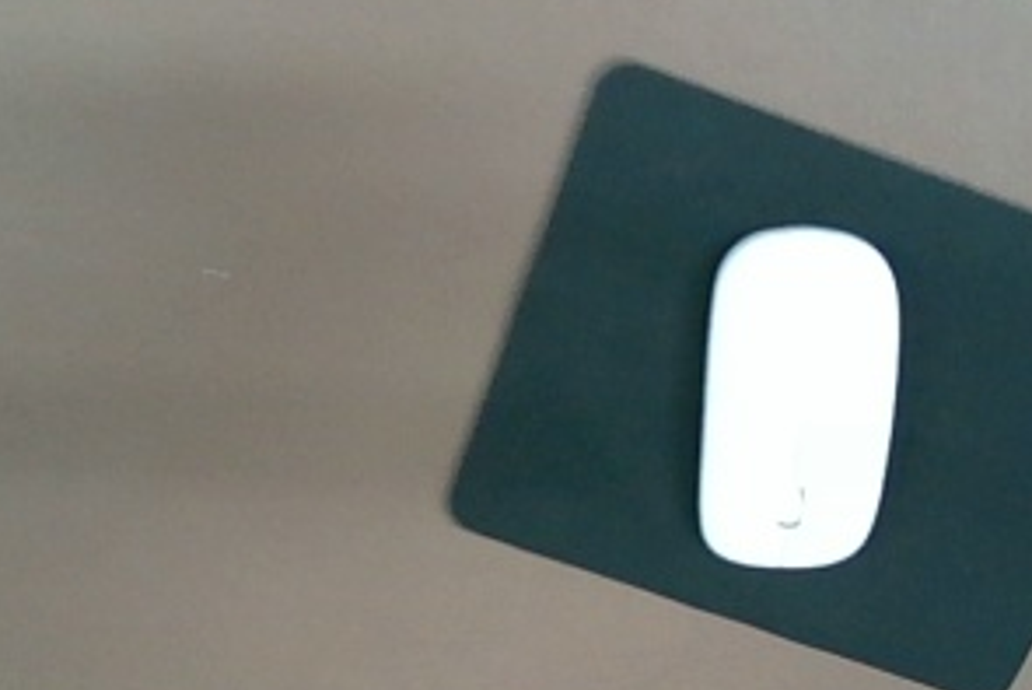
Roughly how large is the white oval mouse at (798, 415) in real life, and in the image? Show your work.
Actual size ≈ 10.9 cm
Opposite edges: (791, 564), (809, 228)
Size in pixels = √((809 − 791)² + (564 − 228)²) = 336 px
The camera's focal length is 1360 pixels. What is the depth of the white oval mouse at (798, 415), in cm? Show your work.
Depth = focal length × actual size ÷ size in pixels = 1360 × 10.9 ÷ 336 = 44.1 cm
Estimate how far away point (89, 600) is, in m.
0.474
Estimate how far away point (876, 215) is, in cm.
42.5
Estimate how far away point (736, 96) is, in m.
0.415
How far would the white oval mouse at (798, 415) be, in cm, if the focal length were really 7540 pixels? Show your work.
Depth = focal length × actual size ÷ size in pixels = 7540 × 10.9 ÷ 336 = 244.6 cm
